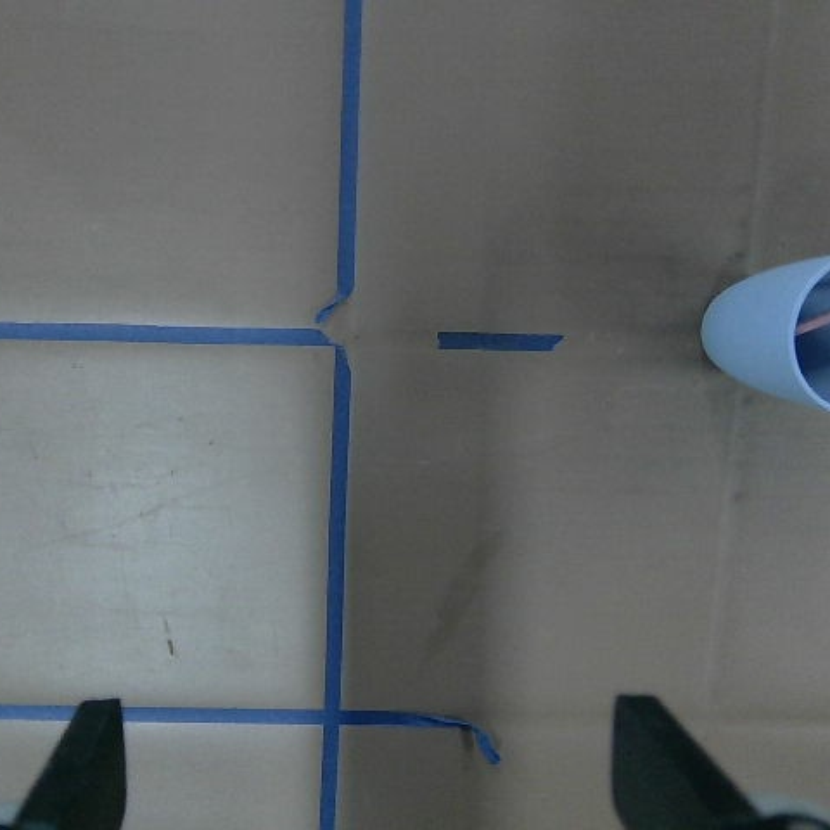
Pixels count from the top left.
from the fingertips, is the pale pink chopstick under 20 cm away No
